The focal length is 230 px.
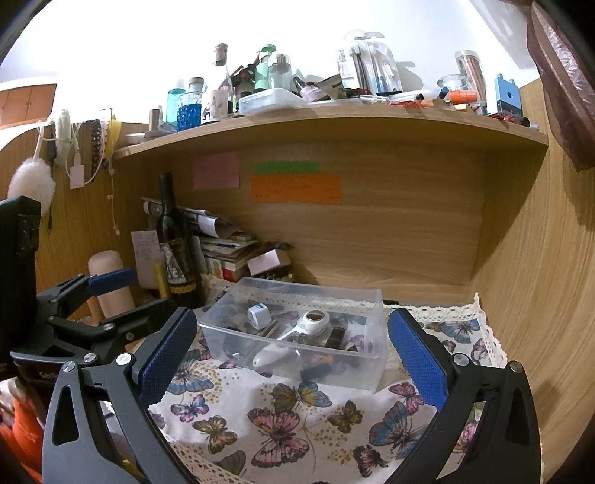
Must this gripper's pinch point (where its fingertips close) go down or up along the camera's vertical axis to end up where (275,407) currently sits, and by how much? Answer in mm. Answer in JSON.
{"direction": "down", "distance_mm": 164}

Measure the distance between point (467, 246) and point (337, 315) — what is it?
1.043 ft

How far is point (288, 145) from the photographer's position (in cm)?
45.3

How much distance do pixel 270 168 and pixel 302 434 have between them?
48.5 cm

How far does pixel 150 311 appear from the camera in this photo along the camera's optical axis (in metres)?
0.114

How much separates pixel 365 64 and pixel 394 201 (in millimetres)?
281

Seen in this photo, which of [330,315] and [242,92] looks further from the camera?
[330,315]

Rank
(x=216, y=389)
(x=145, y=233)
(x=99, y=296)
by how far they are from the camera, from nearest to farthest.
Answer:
(x=216, y=389)
(x=99, y=296)
(x=145, y=233)

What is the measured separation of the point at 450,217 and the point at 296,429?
45.5 centimetres

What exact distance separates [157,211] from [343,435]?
21.50 inches

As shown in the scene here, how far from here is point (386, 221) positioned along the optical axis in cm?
43.9

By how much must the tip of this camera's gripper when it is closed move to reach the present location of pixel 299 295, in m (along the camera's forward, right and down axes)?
(0.300, 0.014, 0.056)

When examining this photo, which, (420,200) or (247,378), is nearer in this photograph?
(247,378)

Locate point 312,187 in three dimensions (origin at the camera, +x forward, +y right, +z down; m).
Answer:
(0.468, 0.045, -0.125)

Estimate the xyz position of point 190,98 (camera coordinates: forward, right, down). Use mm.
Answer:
(309, -175, -257)

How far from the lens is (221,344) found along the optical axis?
0.974ft

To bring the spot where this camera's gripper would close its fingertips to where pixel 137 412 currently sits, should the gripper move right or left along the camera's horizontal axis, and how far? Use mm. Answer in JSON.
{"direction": "left", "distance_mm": 44}

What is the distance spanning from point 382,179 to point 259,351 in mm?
375

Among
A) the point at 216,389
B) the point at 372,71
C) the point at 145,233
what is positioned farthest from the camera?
the point at 145,233

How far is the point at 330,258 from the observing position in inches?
19.85

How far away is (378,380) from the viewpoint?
0.790ft

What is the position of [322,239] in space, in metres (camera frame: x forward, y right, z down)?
(0.498, 0.067, -0.016)

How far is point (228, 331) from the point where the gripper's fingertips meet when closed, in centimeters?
18.9

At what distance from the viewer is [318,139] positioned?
15.49 inches

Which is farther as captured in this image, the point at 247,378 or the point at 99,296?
the point at 99,296

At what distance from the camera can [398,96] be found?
228 millimetres

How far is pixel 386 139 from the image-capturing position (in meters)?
0.353
